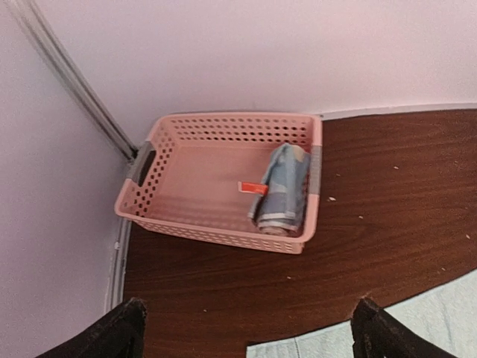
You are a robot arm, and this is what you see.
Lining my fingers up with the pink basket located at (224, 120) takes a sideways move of 4.0 centimetres left.
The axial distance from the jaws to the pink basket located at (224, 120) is 36.9 centimetres.
